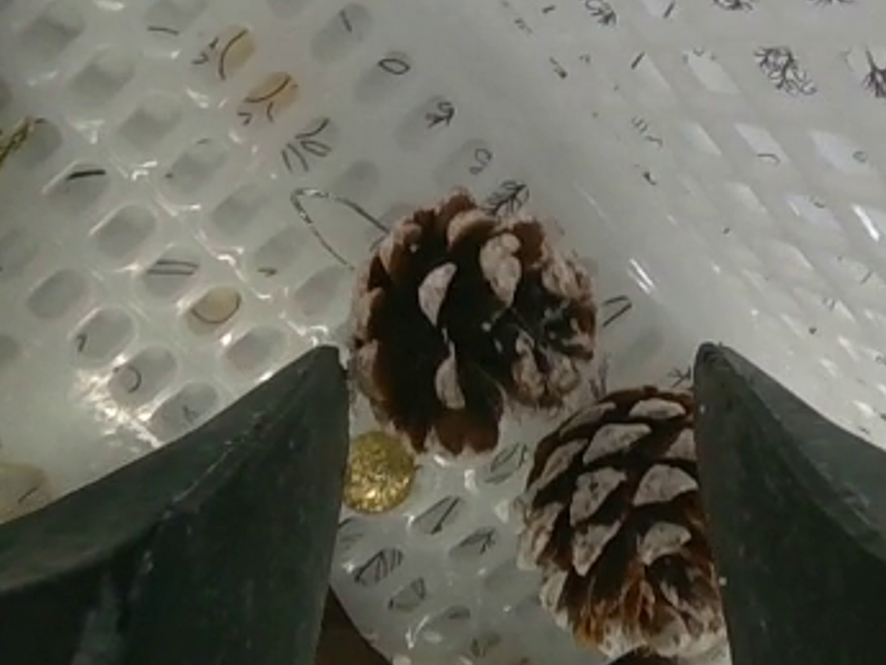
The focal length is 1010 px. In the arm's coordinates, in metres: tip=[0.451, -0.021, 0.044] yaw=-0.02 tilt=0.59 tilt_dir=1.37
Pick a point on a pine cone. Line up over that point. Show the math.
Pine cone: pixel (473, 306)
Spot straight below the gripper: (514, 378)
Gap right in the picture ≈ -0.005 m
Gap up in the picture ≈ 0.011 m
Picture right, in the arm's axes = (cos(yaw), sin(yaw)) = (cos(-0.02), sin(-0.02)) = (1.000, -0.020)
Picture up, in the arm's axes = (-sin(yaw), cos(yaw)) = (0.020, 1.000)
Move = gap right × picture right + gap up × picture up = -0.005 × (1.000, -0.020) + 0.011 × (0.020, 1.000) = (-0.005, 0.011) m
Goal = tip + move = (0.451, -0.021) + (-0.005, 0.011) = (0.446, -0.010) m
Length of the move = √((-0.005)² + 0.011²) = 0.012 m
Lined up already (within 0.02 m)? 0.012 < 0.02, so yes
